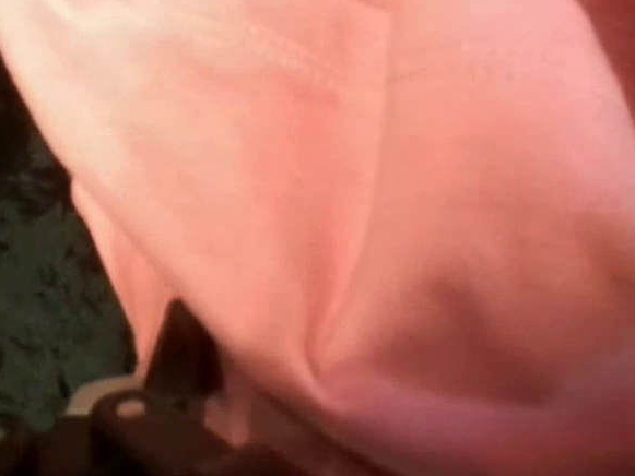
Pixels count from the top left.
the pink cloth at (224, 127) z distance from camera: 13.8 centimetres
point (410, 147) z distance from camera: 12.5 centimetres
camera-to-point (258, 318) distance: 12.9 centimetres
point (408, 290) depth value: 12.2 centimetres
